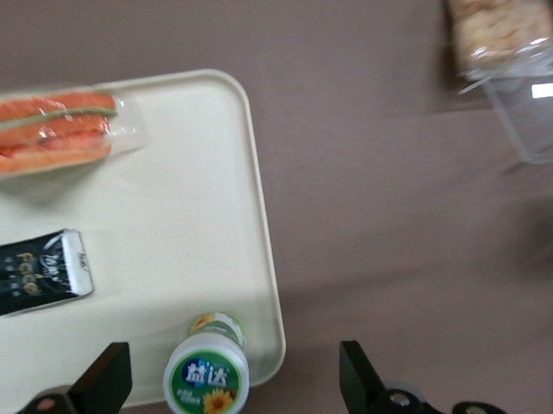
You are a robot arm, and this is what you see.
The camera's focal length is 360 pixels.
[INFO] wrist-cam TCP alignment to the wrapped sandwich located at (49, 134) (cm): 13.3 left, 10.1 up
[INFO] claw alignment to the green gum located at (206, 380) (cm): 1.9 left, 3.1 down
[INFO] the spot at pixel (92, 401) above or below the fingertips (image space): below
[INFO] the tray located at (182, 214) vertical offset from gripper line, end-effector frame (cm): 4.1 up
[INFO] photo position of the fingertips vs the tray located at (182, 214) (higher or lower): lower
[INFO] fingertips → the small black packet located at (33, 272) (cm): 20.2
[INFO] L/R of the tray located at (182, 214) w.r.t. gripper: left
